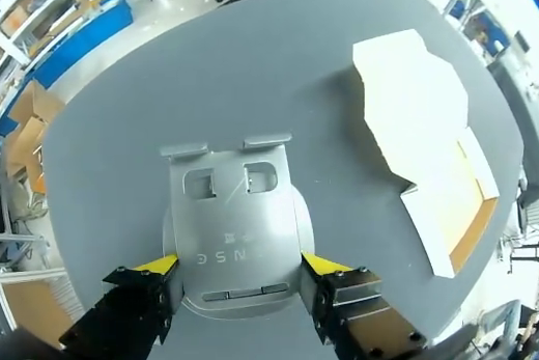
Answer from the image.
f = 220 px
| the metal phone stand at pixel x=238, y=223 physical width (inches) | 3.2 |
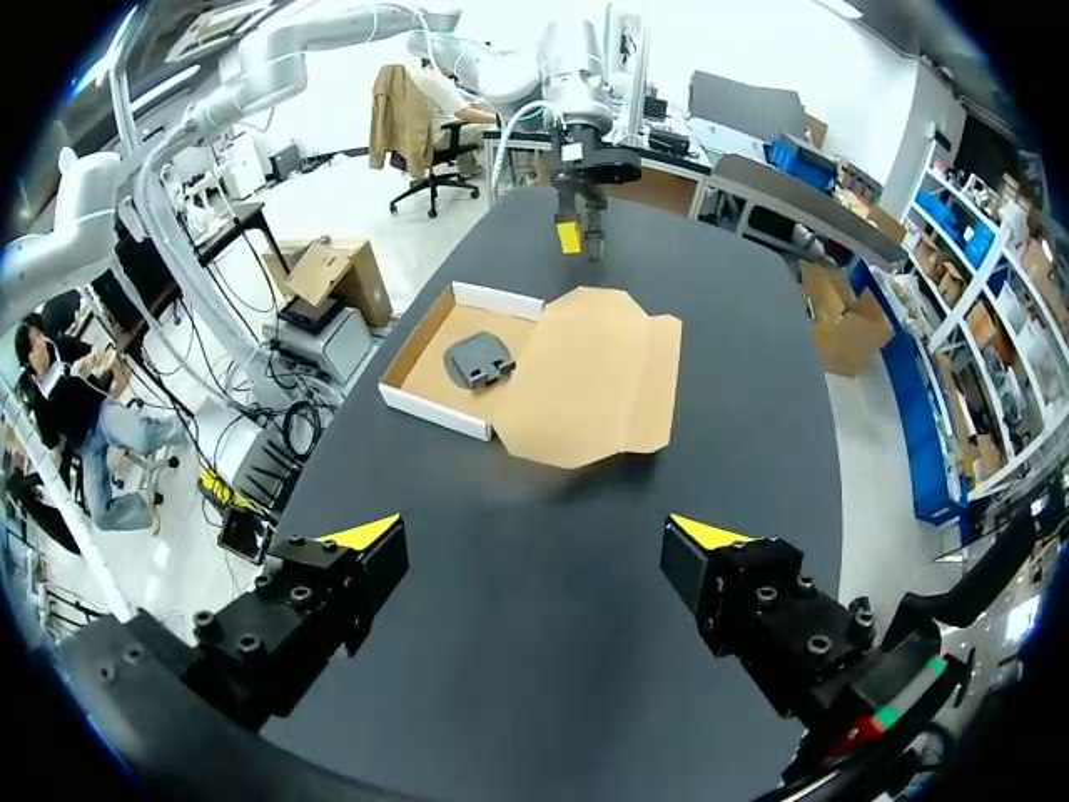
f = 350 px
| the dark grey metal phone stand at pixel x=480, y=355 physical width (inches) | 3.2 |
